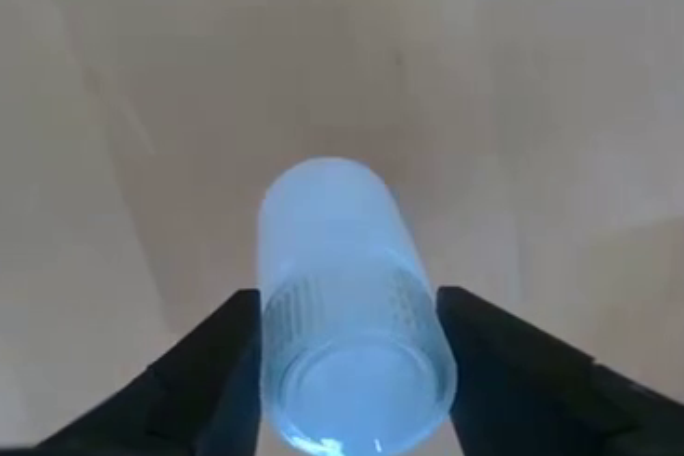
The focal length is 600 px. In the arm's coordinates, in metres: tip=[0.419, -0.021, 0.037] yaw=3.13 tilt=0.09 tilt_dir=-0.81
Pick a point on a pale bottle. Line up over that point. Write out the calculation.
Pale bottle: pixel (341, 334)
Spot straight below the gripper: (350, 318)
Gap right in the image ~ -0.002 m
Gap up in the image ~ 0.007 m, ignoring height (the point only appears below the landing spot because of the viewpoint)
Image right, in the arm's axes = (cos(yaw), sin(yaw)) = (cos(3.13), sin(3.13)) = (-1.000, 0.012)
Image up, in the arm's axes = (-sin(yaw), cos(yaw)) = (-0.012, -1.000)
Move = gap right * image right + gap up * image up = -0.002 * (-1.000, 0.012) + 0.007 * (-0.012, -1.000) = (0.002, -0.007) m
New position = tip + move = (0.419, -0.021) + (0.002, -0.007) = (0.421, -0.028) m
Length of the move = sqrt(0.002**2 + (-0.007)**2) = 0.007 m
Lined up before moving (within 0.02 m)? 0.007 < 0.02, so yes
